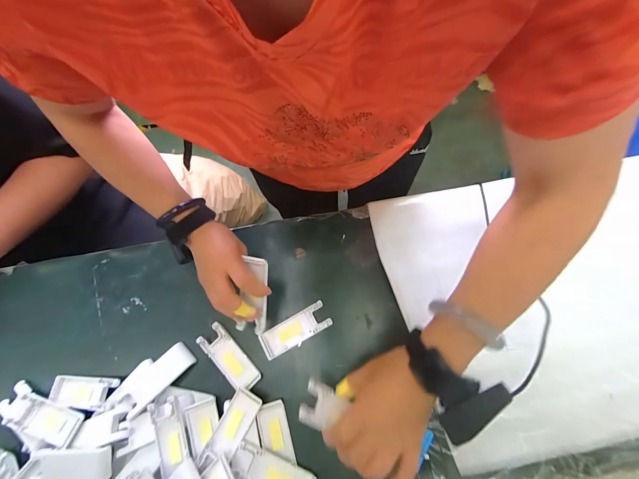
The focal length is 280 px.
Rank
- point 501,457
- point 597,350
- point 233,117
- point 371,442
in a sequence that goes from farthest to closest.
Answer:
point 597,350 > point 501,457 > point 371,442 > point 233,117

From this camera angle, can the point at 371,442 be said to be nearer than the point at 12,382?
Yes

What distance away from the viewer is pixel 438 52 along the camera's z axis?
185mm

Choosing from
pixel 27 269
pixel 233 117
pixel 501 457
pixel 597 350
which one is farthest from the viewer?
pixel 27 269

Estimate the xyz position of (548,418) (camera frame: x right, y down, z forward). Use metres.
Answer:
(0.289, 0.227, 0.356)

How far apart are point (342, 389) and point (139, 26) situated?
1.264ft

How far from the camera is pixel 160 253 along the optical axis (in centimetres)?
47.0

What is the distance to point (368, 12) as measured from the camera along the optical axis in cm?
17.5

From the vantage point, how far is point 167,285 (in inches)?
18.01

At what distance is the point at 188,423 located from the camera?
374mm

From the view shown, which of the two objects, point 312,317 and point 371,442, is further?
point 312,317

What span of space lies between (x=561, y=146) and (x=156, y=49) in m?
0.308

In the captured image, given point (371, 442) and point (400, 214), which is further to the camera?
point (400, 214)

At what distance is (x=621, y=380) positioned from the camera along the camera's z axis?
1.239 ft

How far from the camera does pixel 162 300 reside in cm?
45.1

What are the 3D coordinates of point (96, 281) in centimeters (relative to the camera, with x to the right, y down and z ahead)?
(-36.5, 7.0, 46.2)

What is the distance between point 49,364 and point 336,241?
0.481 metres

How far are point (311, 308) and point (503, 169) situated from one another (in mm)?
1241

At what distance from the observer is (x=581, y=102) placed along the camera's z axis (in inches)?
6.72

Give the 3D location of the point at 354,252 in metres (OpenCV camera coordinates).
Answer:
(0.057, 0.021, 0.460)

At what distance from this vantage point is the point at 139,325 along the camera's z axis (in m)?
0.437

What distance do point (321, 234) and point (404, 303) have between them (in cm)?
17.0

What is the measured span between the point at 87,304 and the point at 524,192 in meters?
0.606
